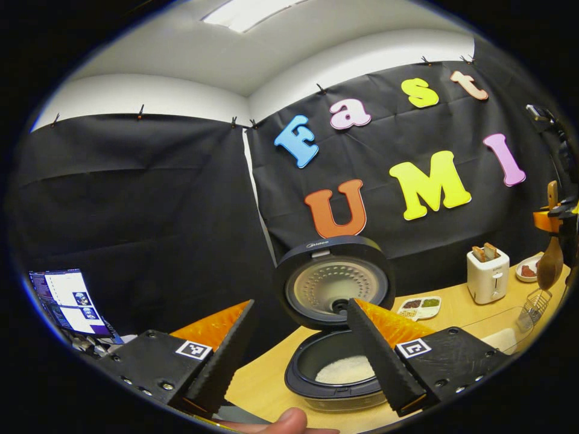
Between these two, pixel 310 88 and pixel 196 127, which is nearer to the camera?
pixel 196 127

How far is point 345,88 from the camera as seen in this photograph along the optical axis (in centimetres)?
88.8

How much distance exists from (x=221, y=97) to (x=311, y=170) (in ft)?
5.089

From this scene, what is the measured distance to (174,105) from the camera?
1.169 metres

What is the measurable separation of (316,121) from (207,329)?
1166mm

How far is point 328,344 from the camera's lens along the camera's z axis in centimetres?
30.8

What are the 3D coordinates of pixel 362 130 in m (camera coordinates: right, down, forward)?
(0.364, -0.504, 0.839)

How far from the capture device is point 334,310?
33.2 cm

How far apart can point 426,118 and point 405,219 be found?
579 millimetres

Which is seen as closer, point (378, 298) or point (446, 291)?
point (378, 298)

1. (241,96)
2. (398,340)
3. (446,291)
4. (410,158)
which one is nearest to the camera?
(398,340)

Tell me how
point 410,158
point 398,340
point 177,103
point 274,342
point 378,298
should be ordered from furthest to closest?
point 177,103 > point 274,342 > point 410,158 > point 378,298 > point 398,340

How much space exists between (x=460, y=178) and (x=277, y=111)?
119.0 cm

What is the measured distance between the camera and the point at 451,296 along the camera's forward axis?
1.379ft

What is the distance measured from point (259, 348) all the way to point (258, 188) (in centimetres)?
107.4

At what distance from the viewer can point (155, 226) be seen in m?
0.705

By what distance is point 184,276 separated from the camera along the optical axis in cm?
75.6

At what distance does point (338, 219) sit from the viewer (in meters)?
0.898

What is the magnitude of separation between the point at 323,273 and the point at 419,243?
594mm

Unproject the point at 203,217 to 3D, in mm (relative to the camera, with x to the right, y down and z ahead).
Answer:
(-431, 4, 898)

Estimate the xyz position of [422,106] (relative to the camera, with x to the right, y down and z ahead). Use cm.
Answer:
(64.0, -62.9, 63.0)

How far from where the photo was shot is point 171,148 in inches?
31.10
